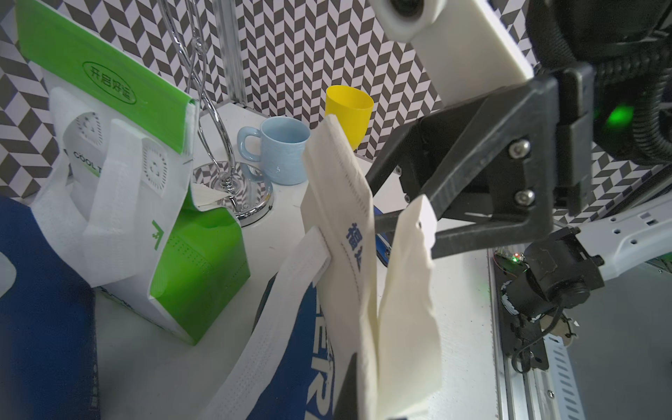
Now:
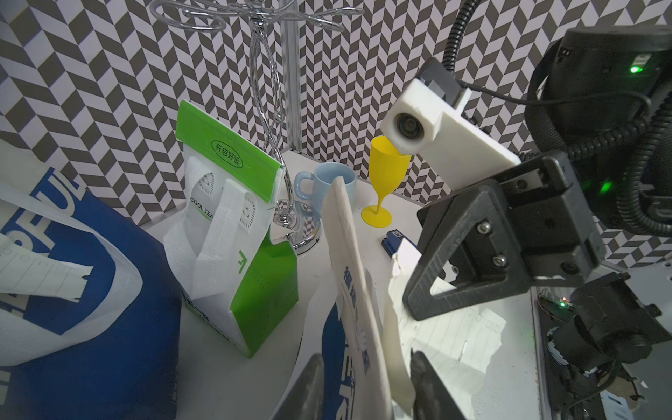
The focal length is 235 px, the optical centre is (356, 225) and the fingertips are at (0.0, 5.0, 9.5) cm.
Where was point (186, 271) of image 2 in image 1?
[79, 251]
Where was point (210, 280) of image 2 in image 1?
[113, 261]
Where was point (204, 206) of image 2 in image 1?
[95, 163]
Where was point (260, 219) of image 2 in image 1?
[175, 178]
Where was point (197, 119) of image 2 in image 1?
[52, 26]
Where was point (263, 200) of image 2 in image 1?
[173, 151]
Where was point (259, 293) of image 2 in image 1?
[193, 272]
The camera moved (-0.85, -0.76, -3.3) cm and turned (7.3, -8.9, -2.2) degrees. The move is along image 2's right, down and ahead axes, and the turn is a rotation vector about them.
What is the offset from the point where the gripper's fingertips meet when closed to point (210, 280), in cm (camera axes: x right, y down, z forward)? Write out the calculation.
Match in image 1: (113, 261)
Lens distortion: small
Without the rotation = (113, 261) rotated by (-7.3, 8.9, 2.2) degrees = (173, 278)
Shift in x = 173 − 210 = -37 px
Pixels from centre = 173 − 356 = -183 px
Depth = (focal length × move right − pixels from centre × move ahead) ÷ shift = (235 × (-0.85) − (-183) × (-3.3)) ÷ (-37) = (-199.75 − 603.9) ÷ (-37) = -803.65 ÷ (-37) = 21.7 cm
Right of the camera ≈ -13.6 cm
Down from the camera ≈ 4.8 cm
From the fingertips = (right, down, depth) − fingertips = (-13.6, 4.8, 21.7) − (0.0, 5.0, 9.5) = (-13.6, -0.2, 12.2) cm
Is that point where the fingertips would close? no
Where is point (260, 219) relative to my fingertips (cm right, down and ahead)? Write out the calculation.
Match in image 1: (175, 178)
Lens distortion: small
Without the rotation = (175, 178) rotated by (-7.3, 8.9, 2.2) degrees = (231, 206)
Shift in x = 231 − 260 = -29 px
Pixels from centre = 231 − 356 = -125 px
Depth = (focal length × move right − pixels from centre × move ahead) ÷ shift = (235 × (-0.85) − (-125) × (-3.3)) ÷ (-29) = (-199.75 − 412.5) ÷ (-29) = -612.25 ÷ (-29) = 21.1 cm
Right of the camera ≈ -8.7 cm
Down from the camera ≈ -0.4 cm
From the fingertips = (right, down, depth) − fingertips = (-8.7, -0.4, 21.1) − (0.0, 5.0, 9.5) = (-8.7, -5.4, 11.6) cm
Is that point where the fingertips would close? no
